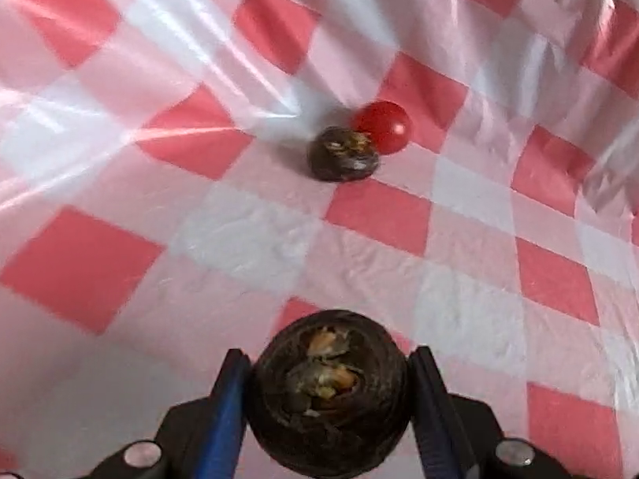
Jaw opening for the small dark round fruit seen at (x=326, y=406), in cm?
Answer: 3.7 centimeters
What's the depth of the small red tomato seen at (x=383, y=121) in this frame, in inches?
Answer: 11.6 inches
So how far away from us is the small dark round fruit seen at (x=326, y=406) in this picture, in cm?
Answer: 10.0 centimeters
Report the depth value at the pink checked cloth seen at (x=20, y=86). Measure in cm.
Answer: 17.5 centimeters
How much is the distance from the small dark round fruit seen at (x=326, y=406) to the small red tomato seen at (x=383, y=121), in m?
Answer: 0.226 meters
